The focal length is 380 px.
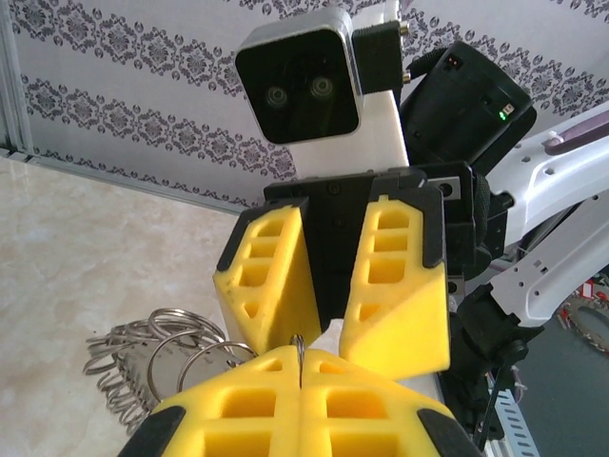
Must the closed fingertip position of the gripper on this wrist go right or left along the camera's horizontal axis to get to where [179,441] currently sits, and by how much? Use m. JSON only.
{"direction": "left", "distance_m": 0.019}

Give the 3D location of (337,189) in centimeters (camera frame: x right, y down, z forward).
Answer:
(1.7, -1.8, 16.1)

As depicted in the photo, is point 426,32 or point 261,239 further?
point 426,32

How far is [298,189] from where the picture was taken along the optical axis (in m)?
0.166

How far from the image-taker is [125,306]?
46.8 cm

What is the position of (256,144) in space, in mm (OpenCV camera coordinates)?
(-75, -157, 676)

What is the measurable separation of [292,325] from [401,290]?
43 mm

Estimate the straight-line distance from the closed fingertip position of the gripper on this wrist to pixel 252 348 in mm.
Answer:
18

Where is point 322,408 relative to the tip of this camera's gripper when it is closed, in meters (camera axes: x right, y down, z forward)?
(0.003, -0.003, -0.029)

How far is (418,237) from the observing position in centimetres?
11.6

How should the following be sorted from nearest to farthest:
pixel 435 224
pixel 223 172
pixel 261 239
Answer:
pixel 435 224 < pixel 261 239 < pixel 223 172

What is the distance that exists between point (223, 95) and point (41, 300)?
1.312 feet

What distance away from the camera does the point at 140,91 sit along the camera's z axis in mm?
620

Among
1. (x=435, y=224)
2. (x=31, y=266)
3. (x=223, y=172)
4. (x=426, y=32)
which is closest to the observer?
(x=435, y=224)

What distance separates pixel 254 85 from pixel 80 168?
2.212 feet

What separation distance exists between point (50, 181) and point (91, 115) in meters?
0.138

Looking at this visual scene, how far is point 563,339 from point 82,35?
3.124 feet

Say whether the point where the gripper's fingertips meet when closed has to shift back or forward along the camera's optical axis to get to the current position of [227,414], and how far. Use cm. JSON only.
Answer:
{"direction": "back", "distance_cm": 2.2}

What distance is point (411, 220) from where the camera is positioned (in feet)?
0.404

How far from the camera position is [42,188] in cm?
57.6

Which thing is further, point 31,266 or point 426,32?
point 426,32

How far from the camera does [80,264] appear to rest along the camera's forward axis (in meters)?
0.494

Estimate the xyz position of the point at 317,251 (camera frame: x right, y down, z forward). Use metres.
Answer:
(0.009, 0.009, 0.167)

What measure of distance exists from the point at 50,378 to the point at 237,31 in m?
0.511

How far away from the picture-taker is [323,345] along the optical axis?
1.671 feet

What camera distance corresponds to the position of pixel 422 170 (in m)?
0.162
